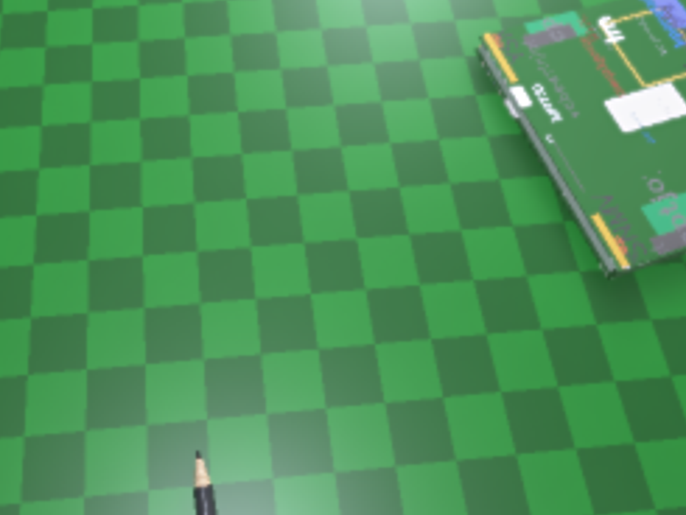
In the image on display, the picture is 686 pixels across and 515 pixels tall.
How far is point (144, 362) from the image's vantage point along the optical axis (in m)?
0.32

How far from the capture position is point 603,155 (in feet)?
1.20

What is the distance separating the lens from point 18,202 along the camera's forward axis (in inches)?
13.15

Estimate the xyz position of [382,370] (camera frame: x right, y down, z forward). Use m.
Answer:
(0.015, 0.046, 0.327)

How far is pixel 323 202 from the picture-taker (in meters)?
0.35

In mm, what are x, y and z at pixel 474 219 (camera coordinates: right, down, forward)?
(59, -18, 358)

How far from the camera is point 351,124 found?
37.0cm

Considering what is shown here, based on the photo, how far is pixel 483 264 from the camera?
0.35 metres

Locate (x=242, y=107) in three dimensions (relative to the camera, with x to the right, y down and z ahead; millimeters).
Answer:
(-50, -74, 366)

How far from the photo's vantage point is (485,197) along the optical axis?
1.193 feet

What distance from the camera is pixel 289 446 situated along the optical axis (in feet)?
1.02

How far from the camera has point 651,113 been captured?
1.243ft
